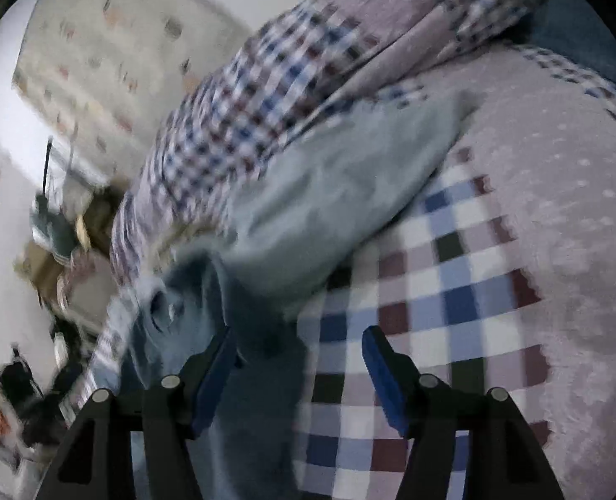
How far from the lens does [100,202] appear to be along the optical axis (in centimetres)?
118.8

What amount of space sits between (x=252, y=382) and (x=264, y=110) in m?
0.463

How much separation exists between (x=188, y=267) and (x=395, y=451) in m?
0.233

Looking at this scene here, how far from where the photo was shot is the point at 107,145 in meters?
1.043

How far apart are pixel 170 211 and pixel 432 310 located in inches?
27.77

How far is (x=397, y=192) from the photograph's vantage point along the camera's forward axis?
0.716ft

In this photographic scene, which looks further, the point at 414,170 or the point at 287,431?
the point at 414,170

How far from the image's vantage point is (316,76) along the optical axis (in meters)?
0.360

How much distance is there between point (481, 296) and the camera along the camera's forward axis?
140mm

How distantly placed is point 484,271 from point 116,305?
68.1 cm

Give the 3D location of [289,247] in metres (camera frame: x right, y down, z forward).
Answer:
(-0.015, -0.002, 0.221)

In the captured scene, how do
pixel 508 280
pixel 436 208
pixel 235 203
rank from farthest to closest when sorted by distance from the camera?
pixel 235 203 > pixel 436 208 > pixel 508 280

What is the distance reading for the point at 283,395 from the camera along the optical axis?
0.580ft

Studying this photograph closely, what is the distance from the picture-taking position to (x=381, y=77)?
1.167 ft

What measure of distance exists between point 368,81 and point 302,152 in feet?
0.624

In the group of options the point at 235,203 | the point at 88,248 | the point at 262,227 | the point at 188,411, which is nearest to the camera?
the point at 188,411

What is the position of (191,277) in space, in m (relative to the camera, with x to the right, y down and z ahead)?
(-0.115, 0.026, 0.238)

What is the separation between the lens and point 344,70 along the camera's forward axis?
354 mm

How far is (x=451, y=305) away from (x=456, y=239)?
0.053m

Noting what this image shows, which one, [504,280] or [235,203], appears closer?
[504,280]

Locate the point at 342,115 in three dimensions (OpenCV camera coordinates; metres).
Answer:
(0.061, -0.234, 0.404)

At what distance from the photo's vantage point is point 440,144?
0.737 ft

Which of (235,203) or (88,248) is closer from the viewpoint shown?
(235,203)
